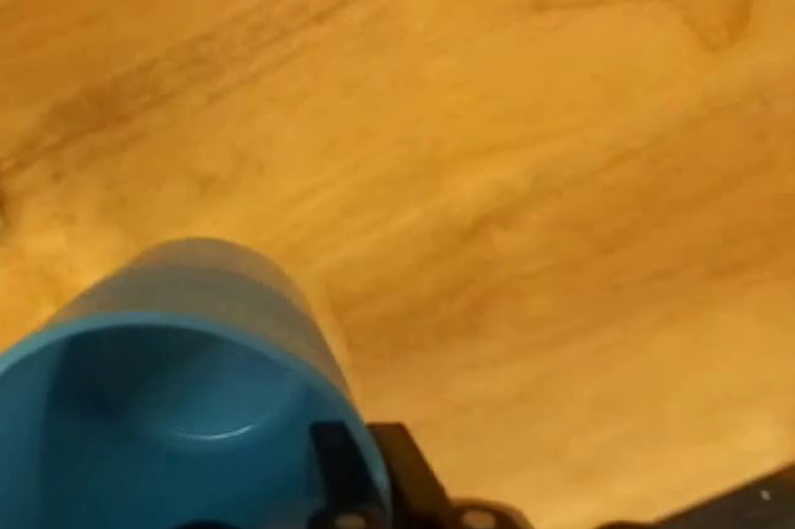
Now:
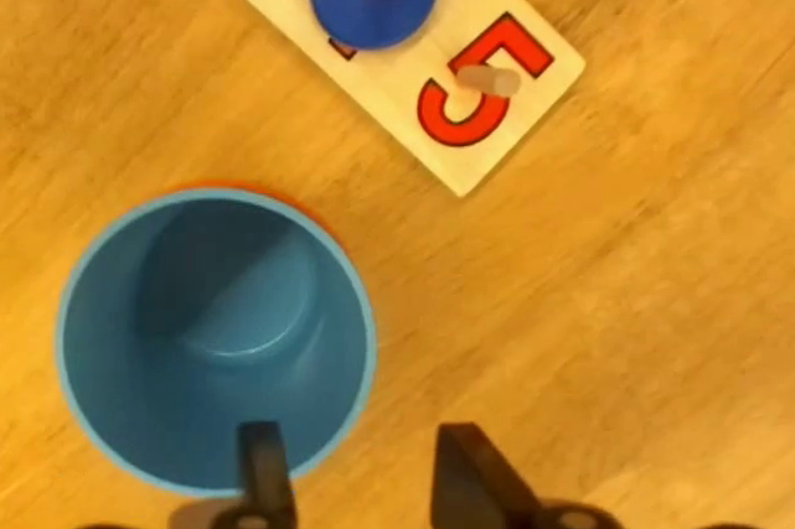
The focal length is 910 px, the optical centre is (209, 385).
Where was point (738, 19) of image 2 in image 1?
[174, 225]
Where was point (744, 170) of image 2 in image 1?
hidden
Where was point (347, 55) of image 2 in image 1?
out of view
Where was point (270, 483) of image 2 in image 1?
on the gripper
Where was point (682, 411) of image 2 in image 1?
out of view
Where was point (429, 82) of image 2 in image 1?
out of view
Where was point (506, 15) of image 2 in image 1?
out of view
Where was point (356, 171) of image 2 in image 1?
out of view
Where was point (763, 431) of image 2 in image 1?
out of view
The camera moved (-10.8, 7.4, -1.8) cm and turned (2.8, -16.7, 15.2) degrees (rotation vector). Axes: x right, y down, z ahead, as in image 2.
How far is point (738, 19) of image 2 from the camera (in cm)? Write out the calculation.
In image 1: (174, 225)
Lens distortion: small
With the camera's turn undone = (174, 225) rotated by (-2.8, 16.7, -15.2) degrees = (404, 246)
Shift in x = 404 - 738 = -334 px
Pixels from centre = 404 - 209 = 195 px
Depth = (focal length * move right - pixels from centre * move ahead) / shift = (910 * (-10.8) - 195 * (-1.8)) / (-334) = (-9828 - (-351)) / (-334) = -9477 / (-334) = 28.4 cm
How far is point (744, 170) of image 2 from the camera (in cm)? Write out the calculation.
In image 1: hidden, so can't triangulate
Estimated depth ≈ 29.8 cm
